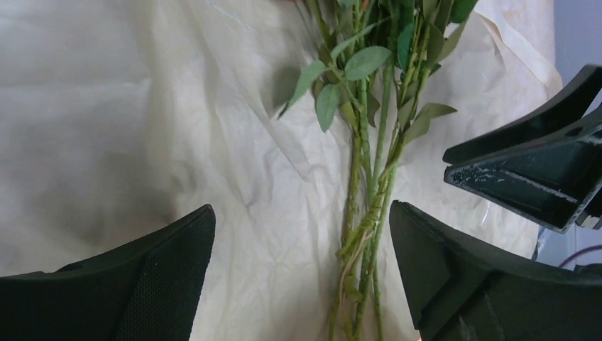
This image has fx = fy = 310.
sensor-to-point x=471, y=148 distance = 254 millimeters.
farther from viewpoint point x=512, y=51 vs point x=69, y=180 = Point x=512, y=51.
point x=255, y=286 z-depth = 201 millimeters.
farther target (point x=182, y=30, point x=583, y=200) = Point x=583, y=200.
real distance point x=471, y=148 to point x=583, y=200 = 83 millimeters.
distance from camera to point x=358, y=311 = 253 millimeters.
